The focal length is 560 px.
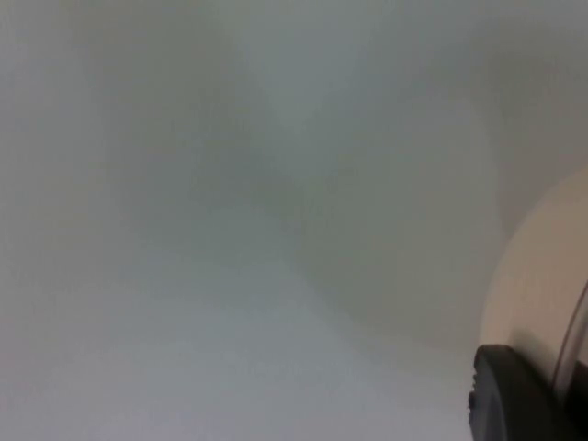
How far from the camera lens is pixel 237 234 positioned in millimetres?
223

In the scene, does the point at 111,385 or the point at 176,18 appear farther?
the point at 111,385

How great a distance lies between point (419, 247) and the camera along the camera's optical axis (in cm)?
22.2

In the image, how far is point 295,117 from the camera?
21.4 centimetres

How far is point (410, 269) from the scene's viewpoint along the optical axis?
8.82 inches

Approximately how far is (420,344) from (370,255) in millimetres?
43

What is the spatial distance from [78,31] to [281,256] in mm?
113

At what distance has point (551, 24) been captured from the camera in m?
0.208

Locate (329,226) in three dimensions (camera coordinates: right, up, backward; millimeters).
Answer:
(12, 2, -220)

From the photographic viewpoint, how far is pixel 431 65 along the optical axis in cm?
21.1

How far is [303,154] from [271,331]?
7.3 cm

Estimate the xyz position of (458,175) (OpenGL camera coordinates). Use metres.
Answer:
(0.062, 0.021, -0.216)

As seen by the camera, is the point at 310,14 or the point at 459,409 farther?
the point at 459,409

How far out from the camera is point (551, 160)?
21.6cm

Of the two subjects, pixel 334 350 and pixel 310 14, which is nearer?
pixel 310 14

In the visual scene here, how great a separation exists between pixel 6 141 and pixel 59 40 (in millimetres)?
44

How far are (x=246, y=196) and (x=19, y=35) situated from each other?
0.102 metres

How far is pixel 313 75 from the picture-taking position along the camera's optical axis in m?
0.211

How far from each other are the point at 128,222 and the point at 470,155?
135 mm

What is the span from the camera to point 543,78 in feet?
0.693

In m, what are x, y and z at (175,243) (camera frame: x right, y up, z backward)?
(-0.049, -0.005, -0.224)
